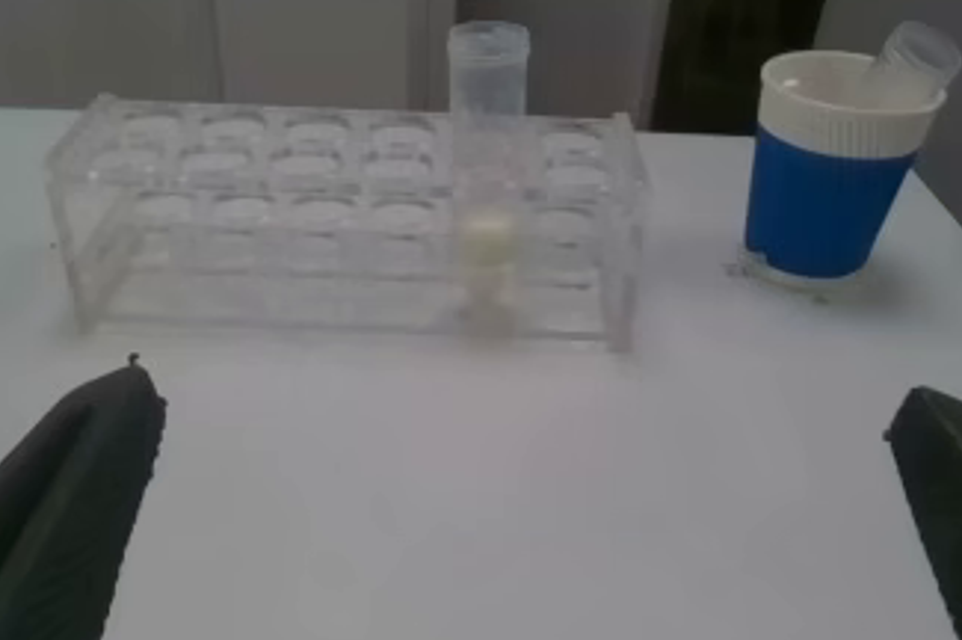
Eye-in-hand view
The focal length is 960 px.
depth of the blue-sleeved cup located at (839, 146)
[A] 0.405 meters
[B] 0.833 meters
[A] 0.405 meters
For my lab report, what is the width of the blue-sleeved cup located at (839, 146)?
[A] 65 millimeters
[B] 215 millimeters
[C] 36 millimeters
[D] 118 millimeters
[A] 65 millimeters
